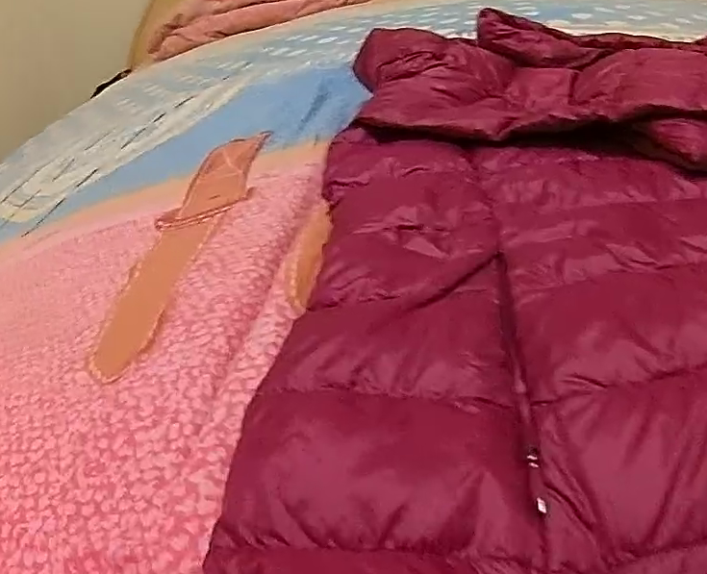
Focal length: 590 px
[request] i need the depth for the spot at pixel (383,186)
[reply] Close to 26.3 centimeters.
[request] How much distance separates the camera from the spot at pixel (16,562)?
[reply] Looks like 16.0 centimeters.
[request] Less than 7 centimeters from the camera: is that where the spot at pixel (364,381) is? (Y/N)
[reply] N.
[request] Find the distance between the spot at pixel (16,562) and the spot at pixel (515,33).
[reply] My estimate is 42.0 centimeters.
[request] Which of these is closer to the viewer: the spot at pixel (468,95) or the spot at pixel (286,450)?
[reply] The spot at pixel (286,450) is the nearer one.
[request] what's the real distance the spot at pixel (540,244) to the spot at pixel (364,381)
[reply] Just about 8.8 centimeters.
